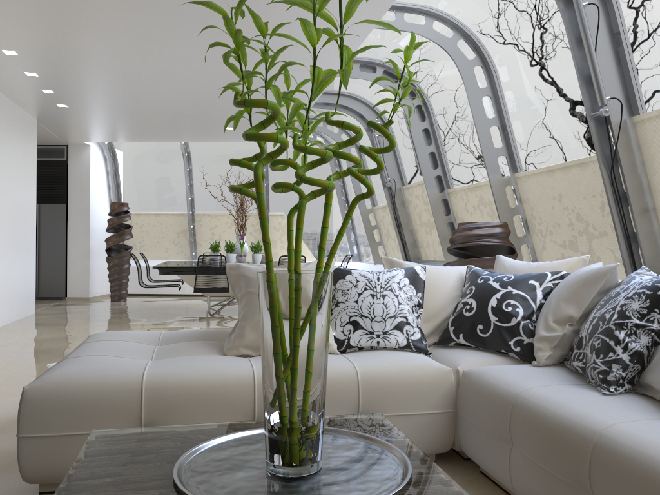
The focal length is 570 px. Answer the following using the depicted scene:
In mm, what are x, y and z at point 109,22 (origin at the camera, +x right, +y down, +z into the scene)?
(-1865, -1903, 4842)

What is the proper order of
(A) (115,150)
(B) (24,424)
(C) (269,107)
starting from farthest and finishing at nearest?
(A) (115,150), (B) (24,424), (C) (269,107)

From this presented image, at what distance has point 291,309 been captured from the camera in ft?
4.68

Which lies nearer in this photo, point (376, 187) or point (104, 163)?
point (376, 187)

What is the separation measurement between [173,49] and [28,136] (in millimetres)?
3901

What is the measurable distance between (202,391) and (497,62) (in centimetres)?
432

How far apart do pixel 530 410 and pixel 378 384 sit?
0.70 meters

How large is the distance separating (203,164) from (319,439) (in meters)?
10.6

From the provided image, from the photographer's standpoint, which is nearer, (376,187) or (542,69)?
(542,69)

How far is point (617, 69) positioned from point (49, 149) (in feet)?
34.4

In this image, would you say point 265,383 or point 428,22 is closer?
point 265,383

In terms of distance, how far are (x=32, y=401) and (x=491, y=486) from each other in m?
1.90

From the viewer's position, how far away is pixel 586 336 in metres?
2.30

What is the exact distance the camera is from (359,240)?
1170cm

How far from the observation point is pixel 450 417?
8.58ft

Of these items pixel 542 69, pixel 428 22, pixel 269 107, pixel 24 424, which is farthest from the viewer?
pixel 428 22

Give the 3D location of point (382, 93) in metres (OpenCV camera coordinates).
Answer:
(0.71, -2.09, 7.74)

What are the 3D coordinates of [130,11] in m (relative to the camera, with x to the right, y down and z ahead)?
(-1.61, -1.90, 4.62)

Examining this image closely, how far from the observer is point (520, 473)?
2.10m

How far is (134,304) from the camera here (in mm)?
9986

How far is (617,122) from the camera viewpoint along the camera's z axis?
12.9 ft

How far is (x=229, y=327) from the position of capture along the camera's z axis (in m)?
7.17

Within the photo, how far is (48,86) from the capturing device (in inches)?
266
